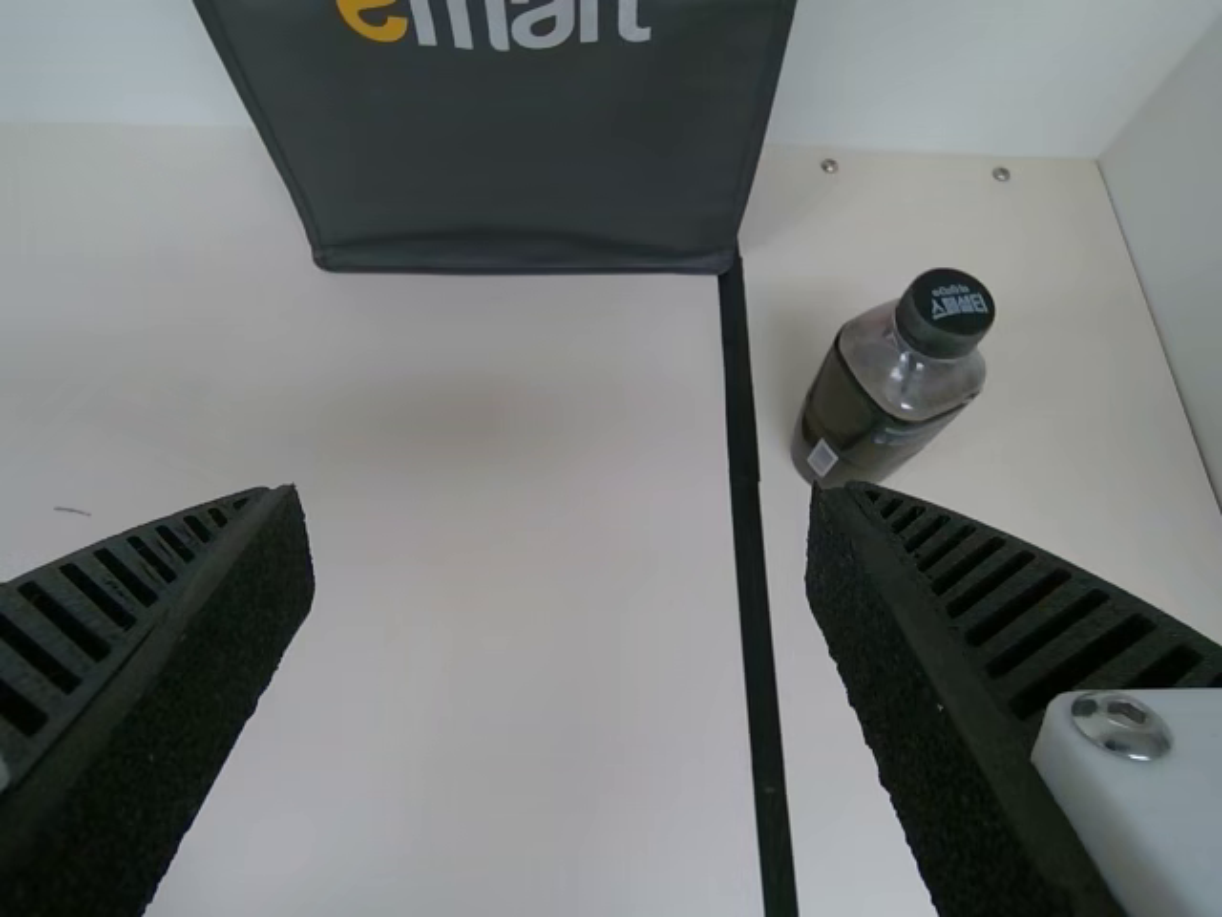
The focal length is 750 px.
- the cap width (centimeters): 3.8
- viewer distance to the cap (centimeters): 33.0
